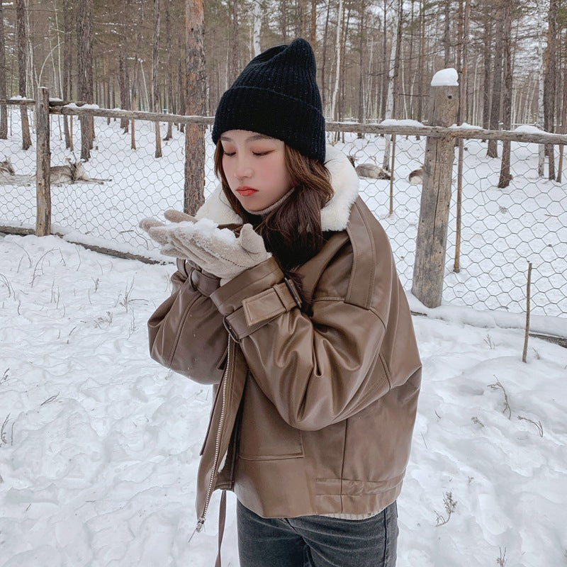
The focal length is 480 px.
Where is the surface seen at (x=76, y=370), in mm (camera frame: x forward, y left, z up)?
(3209, 1379, -578)

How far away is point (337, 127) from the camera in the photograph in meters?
4.11

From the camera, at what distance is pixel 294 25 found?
66.0 feet

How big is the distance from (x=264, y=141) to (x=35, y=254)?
5.32 metres

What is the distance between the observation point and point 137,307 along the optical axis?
14.1 ft

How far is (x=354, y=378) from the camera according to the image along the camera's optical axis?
852 millimetres

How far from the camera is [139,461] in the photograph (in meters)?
2.40

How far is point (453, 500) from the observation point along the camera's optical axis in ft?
6.95

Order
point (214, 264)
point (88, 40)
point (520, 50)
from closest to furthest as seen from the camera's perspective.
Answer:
1. point (214, 264)
2. point (88, 40)
3. point (520, 50)

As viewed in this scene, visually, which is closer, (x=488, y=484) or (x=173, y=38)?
(x=488, y=484)

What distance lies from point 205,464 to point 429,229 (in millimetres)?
3420

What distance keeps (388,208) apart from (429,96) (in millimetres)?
5570

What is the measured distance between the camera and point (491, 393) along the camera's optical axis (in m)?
2.89

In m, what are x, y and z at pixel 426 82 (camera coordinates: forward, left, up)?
(32.25, -9.55, 13.44)

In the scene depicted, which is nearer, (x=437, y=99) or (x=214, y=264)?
(x=214, y=264)

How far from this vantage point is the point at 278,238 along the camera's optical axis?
3.24 ft

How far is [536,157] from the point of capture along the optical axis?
1755 cm

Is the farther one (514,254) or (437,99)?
(514,254)

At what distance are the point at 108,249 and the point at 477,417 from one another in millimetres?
4439

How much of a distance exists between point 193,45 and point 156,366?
4082 millimetres

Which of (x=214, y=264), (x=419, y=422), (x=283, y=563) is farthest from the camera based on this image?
(x=419, y=422)

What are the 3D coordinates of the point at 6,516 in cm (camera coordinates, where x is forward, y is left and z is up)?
(200, 115, -96)

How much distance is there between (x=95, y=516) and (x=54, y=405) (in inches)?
38.5
